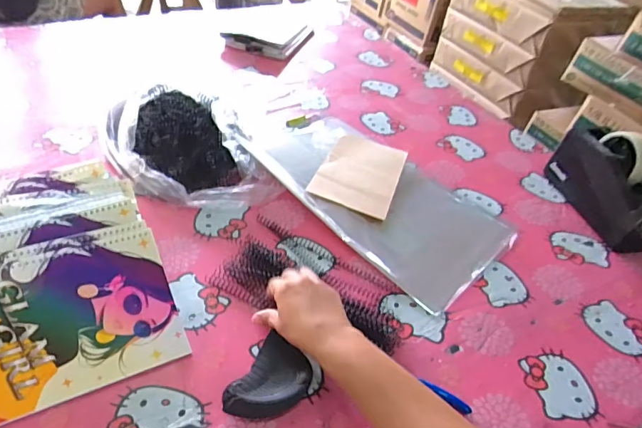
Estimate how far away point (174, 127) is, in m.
0.657
